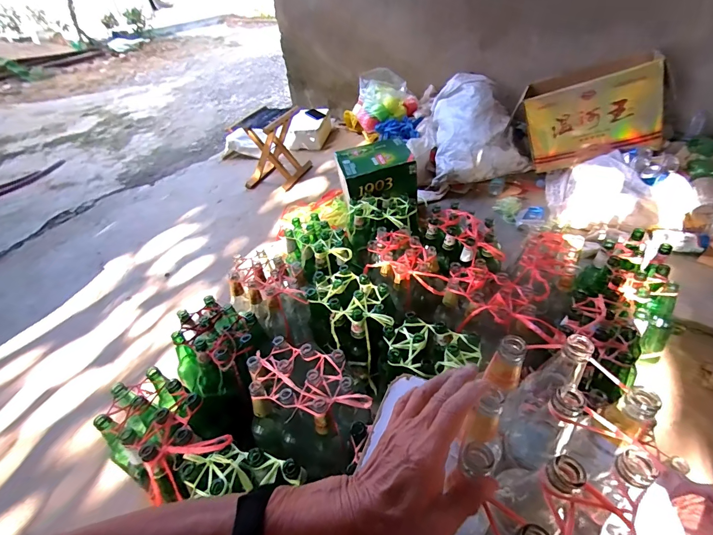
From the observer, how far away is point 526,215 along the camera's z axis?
4.429 ft

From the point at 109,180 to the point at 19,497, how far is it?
177.4 centimetres

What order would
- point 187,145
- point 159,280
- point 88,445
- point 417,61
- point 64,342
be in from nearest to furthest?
point 88,445, point 64,342, point 159,280, point 417,61, point 187,145

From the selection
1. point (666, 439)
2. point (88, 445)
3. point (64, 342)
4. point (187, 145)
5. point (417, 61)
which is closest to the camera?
point (666, 439)

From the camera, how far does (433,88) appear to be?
1.880 m

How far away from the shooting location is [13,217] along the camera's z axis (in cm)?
196.0

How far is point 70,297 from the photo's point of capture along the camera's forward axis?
1.337 m

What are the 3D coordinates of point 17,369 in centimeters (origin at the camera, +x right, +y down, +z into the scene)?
(-105.2, 31.5, 111.0)

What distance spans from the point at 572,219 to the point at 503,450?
1.105 m

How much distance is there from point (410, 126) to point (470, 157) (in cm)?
47.3

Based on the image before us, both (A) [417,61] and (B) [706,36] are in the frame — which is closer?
(B) [706,36]

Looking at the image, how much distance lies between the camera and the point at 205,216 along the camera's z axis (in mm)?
1678

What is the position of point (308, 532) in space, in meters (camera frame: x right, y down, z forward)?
(-0.036, 0.202, 0.273)

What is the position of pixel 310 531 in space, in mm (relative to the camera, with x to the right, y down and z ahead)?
(-35, 202, 273)

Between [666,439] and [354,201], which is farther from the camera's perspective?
[354,201]

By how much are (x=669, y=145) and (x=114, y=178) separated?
2.711 m

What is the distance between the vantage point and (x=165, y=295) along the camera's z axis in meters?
1.272

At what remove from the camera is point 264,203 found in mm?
1705

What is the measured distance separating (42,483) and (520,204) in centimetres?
168.6

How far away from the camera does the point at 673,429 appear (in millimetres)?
786

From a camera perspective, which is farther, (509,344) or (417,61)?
(417,61)

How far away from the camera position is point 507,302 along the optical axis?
0.807 meters

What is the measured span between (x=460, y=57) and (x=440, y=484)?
194.6 cm
